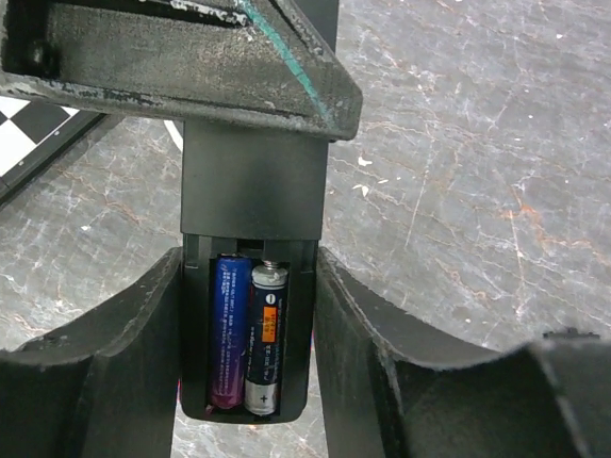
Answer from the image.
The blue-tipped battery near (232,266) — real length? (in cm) 4.3 centimeters.
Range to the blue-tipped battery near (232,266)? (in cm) 12.3 centimeters.
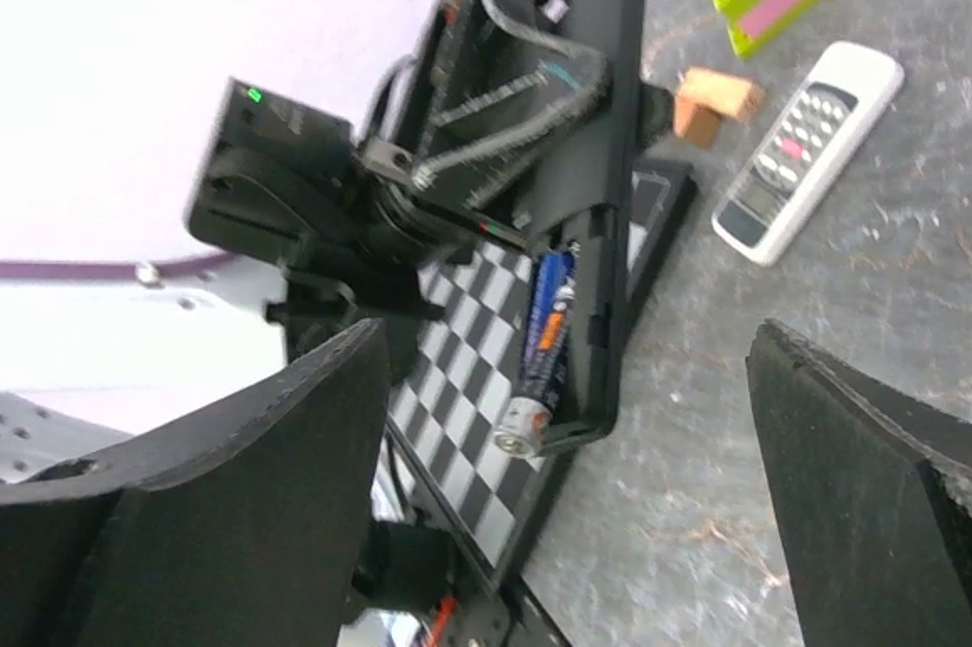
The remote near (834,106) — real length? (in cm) 13.4 centimeters.
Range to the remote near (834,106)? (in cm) 40.4 centimeters.
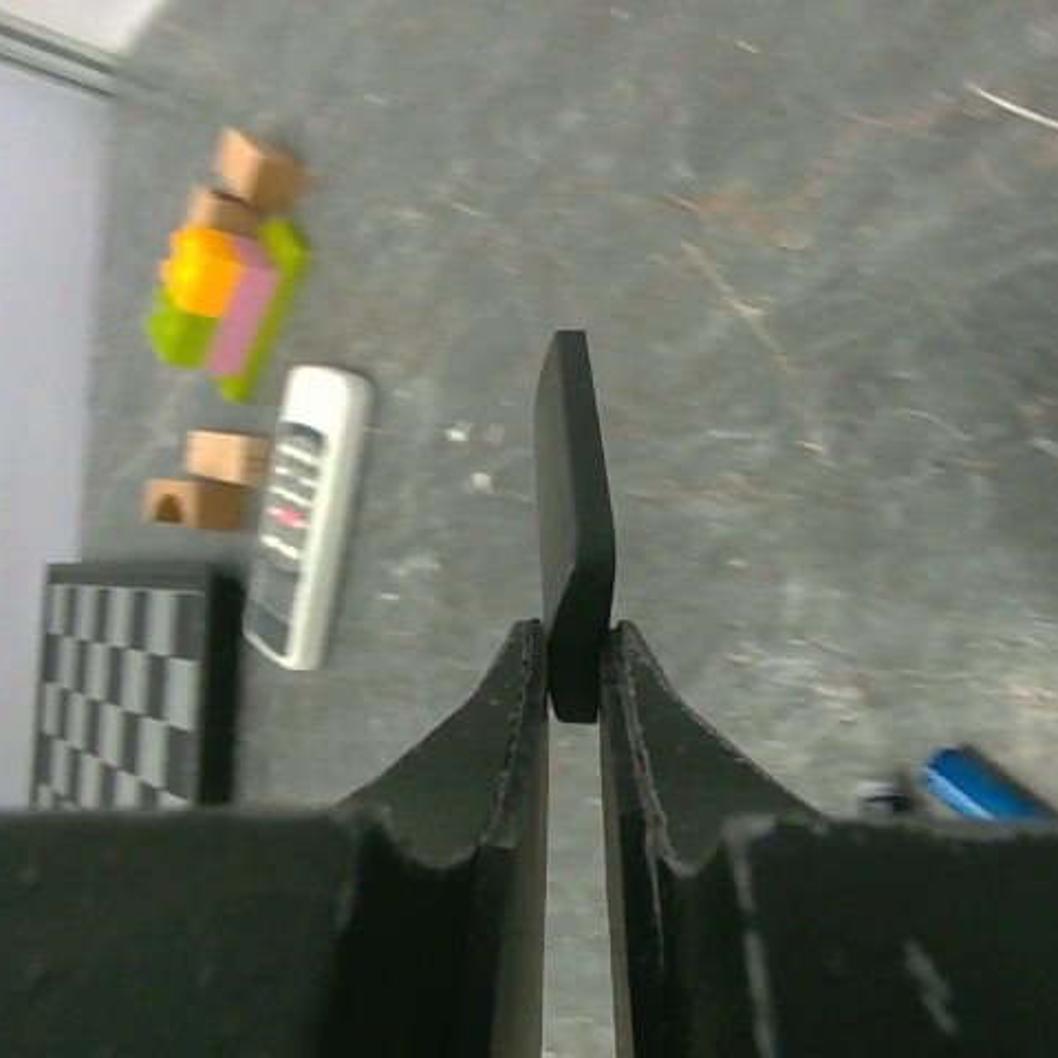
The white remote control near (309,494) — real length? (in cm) 13.2 centimeters.
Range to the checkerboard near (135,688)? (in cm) 54.6 centimeters.
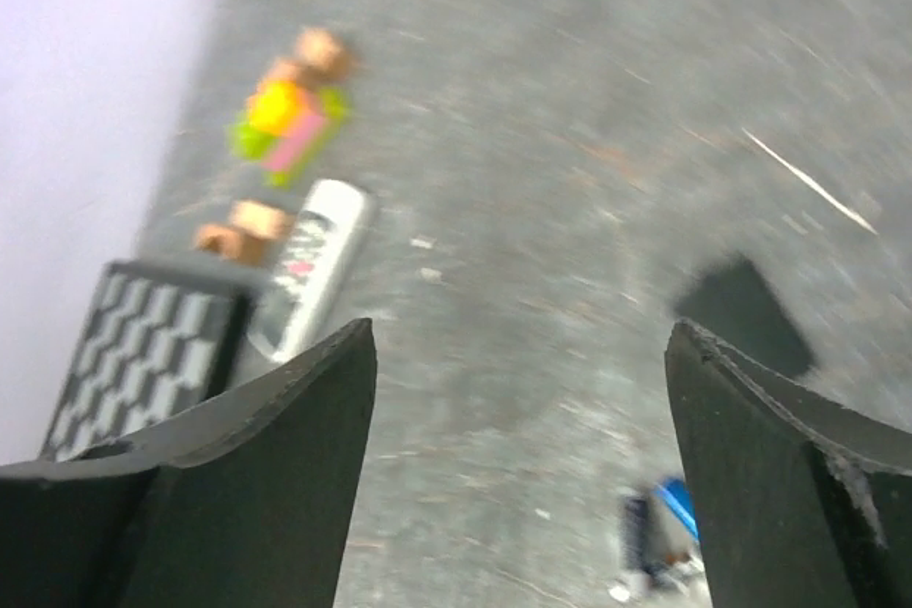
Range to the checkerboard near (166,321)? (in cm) 55.9 centimeters.
